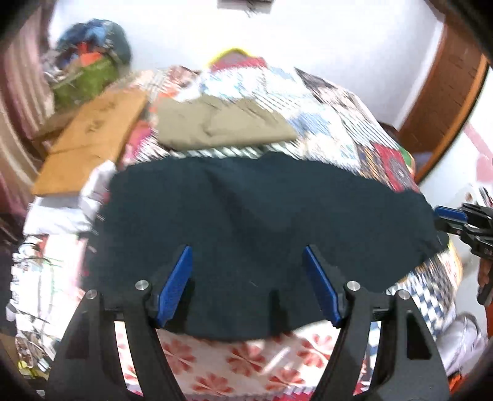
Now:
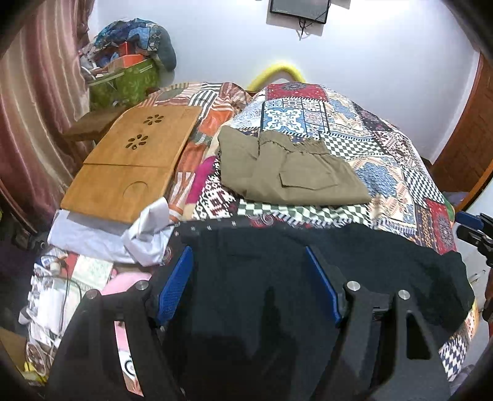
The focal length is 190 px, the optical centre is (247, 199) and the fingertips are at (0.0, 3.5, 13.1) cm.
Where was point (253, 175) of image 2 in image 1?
[181, 129]
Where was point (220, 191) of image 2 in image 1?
[156, 148]
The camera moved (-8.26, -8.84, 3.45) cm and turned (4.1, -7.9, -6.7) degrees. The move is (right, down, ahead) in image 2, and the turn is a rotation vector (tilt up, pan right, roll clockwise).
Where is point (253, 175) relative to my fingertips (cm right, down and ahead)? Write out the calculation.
Same point in image 1: (181, 129)
Lens distortion: too large to triangulate
Depth ≈ 35.1 cm
Right of the camera = (x - centre x) * depth / focal length = (253 - 247) * 35.1 / 190 = 1.1 cm
Down from the camera = (y - centre y) * depth / focal length = (175 - 199) * 35.1 / 190 = -4.4 cm
Offset = (right, down, depth) - fingertips = (1.1, -4.4, 35.1) - (0.0, 3.5, 13.1) = (1.1, -7.9, 22.0) cm
Between the fingers? no
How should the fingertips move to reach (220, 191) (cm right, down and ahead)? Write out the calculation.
Same point in image 1: (156, 148)
Lens distortion: too large to triangulate
Depth ≈ 36.0 cm
Right of the camera = (x - centre x) * depth / focal length = (220 - 247) * 36.0 / 190 = -5.1 cm
Down from the camera = (y - centre y) * depth / focal length = (191 - 199) * 36.0 / 190 = -1.5 cm
Offset = (right, down, depth) - fingertips = (-5.1, -1.5, 36.0) - (0.0, 3.5, 13.1) = (-5.1, -5.0, 22.9) cm
Between the fingers? no
